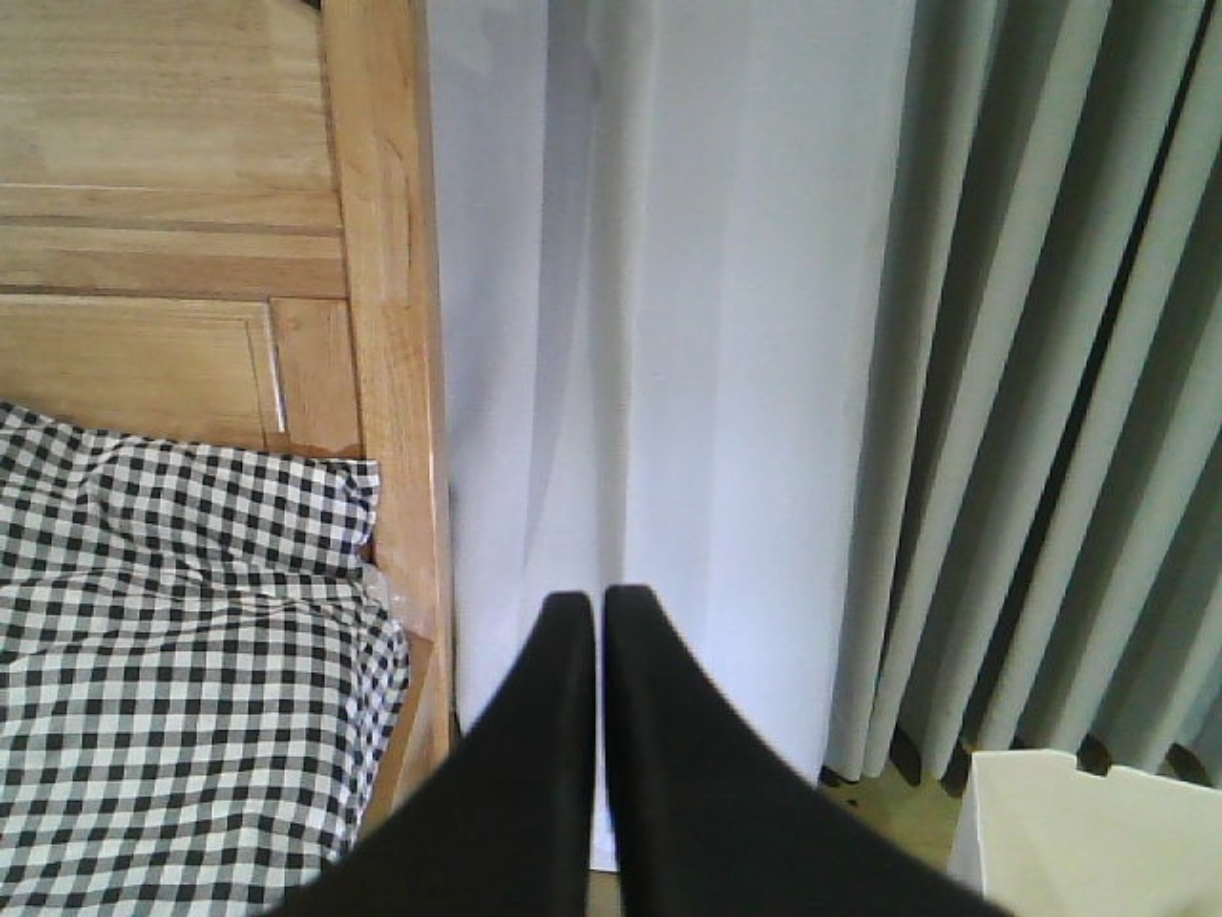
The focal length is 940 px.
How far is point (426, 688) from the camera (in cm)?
88.0
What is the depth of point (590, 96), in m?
0.81
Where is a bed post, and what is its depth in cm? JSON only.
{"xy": [375, 58], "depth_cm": 67.9}
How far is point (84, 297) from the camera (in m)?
0.77
